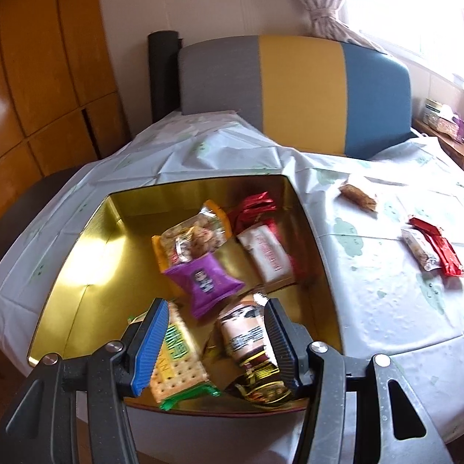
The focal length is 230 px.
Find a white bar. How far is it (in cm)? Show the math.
Position in the image: (267, 253)
Opposite edges: (254, 264), (283, 248)
Span in pixels = √((283 - 254)² + (264 - 248)²) = 33 px
Real span ≈ 3.5 cm
Depth = focal length · real span / span in pixels = 230 · 3.5 / 33 = 24.4 cm
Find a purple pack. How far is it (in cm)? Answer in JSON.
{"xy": [205, 279], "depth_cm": 20.9}
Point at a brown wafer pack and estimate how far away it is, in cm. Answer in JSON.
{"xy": [247, 338], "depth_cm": 15.5}
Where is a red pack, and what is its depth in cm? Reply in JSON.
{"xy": [254, 208], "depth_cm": 27.6}
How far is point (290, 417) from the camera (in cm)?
13.9
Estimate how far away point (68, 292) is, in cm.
22.6
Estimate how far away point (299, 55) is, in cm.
66.0
